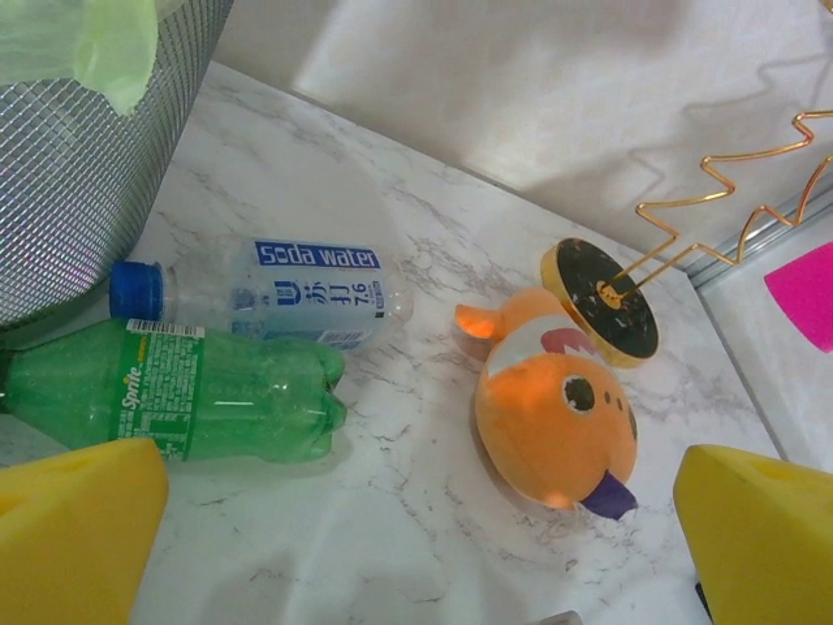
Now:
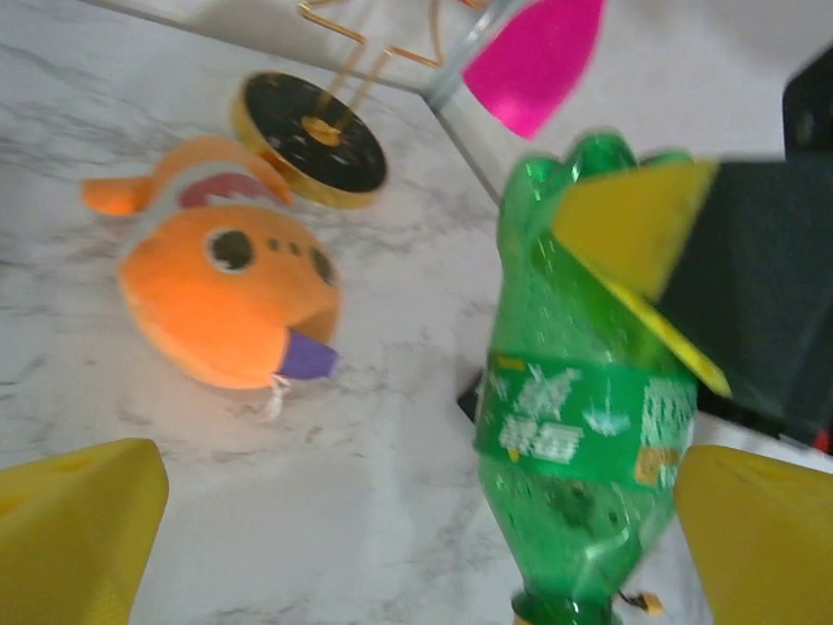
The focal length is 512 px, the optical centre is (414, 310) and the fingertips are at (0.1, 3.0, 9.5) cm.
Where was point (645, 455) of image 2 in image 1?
out of view
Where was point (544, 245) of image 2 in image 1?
out of view
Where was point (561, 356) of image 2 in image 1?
out of view
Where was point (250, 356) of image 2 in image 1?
[570, 481]
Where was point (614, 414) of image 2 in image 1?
out of view
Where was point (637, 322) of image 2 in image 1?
out of view
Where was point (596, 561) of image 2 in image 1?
out of view
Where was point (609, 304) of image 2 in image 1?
out of view
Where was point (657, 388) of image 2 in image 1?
out of view
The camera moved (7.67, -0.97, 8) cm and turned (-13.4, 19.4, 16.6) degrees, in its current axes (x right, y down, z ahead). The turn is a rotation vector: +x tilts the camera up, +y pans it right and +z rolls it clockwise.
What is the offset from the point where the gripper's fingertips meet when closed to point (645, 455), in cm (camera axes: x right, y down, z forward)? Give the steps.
Same point in image 1: out of view, so can't triangulate
Depth by eye ≈ 13.4 cm
Right of the camera = (x - centre x) * depth / focal length = (645 - 414) * 13.4 / 512 = 6.0 cm
Down from the camera = (y - centre y) * depth / focal length = (455 - 310) * 13.4 / 512 = 3.8 cm
Offset = (right, down, depth) - fingertips = (6.0, 3.8, 13.4) - (0.1, 3.0, 9.5) = (5.9, 0.8, 3.9) cm
Is that point where the fingertips would close? no
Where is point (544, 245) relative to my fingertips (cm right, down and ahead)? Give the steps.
Same point in image 1: out of view, so can't triangulate
Depth by eye ≈ 14.4 cm
Right of the camera = (x - centre x) * depth / focal length = (544 - 414) * 14.4 / 512 = 3.7 cm
Down from the camera = (y - centre y) * depth / focal length = (245 - 310) * 14.4 / 512 = -1.8 cm
Offset = (right, down, depth) - fingertips = (3.7, -1.8, 14.4) - (0.1, 3.0, 9.5) = (3.6, -4.8, 4.9) cm
Is that point where the fingertips would close? no
